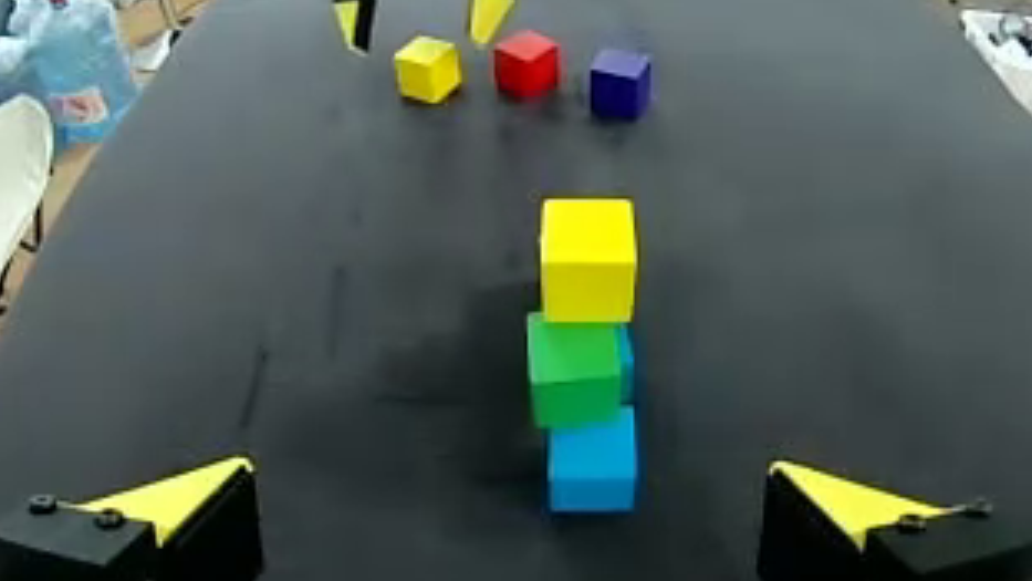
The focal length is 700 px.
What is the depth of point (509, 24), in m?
0.53
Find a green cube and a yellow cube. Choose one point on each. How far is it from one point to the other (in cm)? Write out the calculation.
Green cube: at (575, 360), depth ≈ 23.0 cm
Yellow cube: at (589, 234), depth ≈ 23.2 cm
Difference across the image ≈ 4.2 cm
Depth difference = 23.2 - 23.0 = 0.2 cm
Straight-line distance = √(difference across the image² + depth difference²) = √(4.2² + 0.2²) = 4.2 cm
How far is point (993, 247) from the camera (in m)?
0.32
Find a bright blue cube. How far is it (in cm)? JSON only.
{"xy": [595, 453], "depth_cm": 23.3}
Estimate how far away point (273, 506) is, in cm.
25.6
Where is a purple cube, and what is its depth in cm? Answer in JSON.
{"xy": [618, 71], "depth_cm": 41.0}
